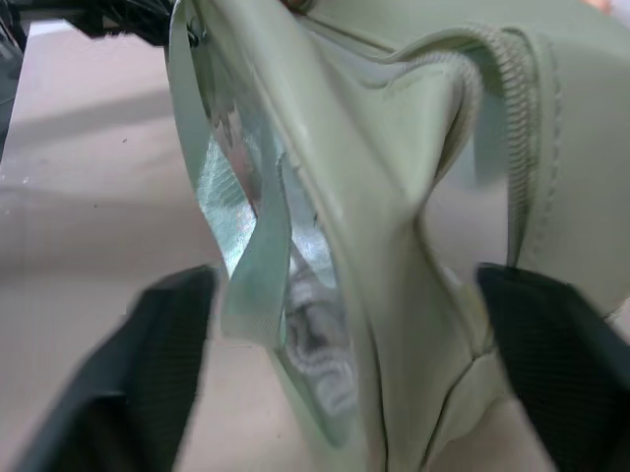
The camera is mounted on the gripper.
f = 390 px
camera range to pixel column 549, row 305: 2.8 in.
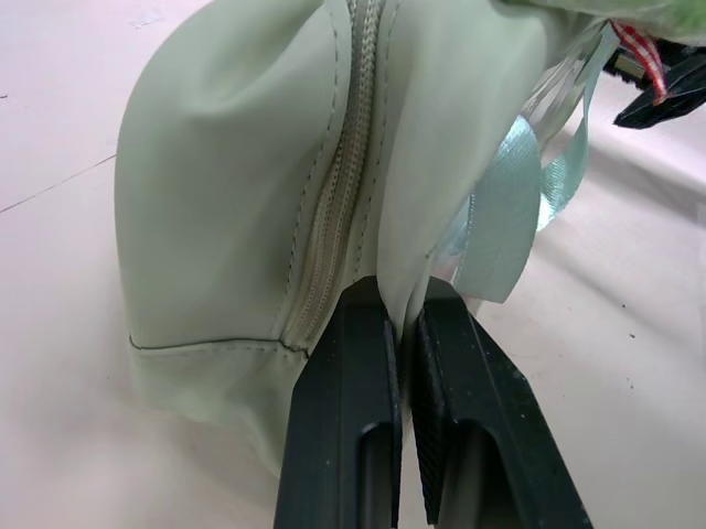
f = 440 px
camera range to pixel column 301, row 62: 3.0 in.
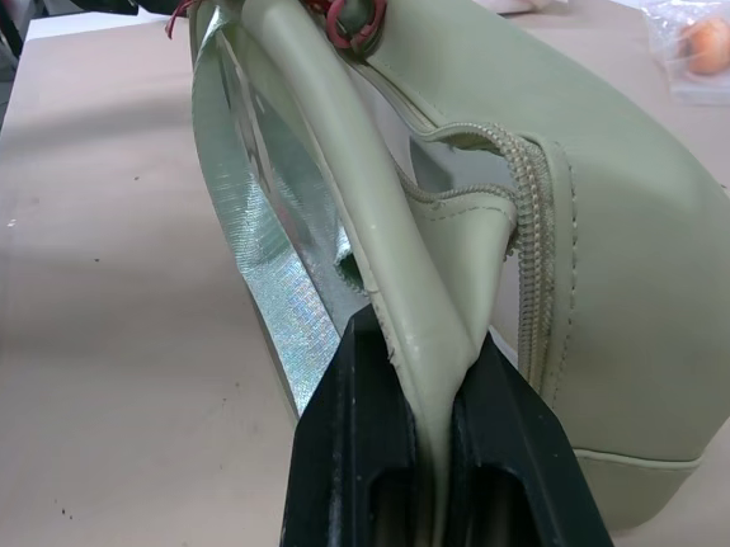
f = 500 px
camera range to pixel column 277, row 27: 3.8 in.
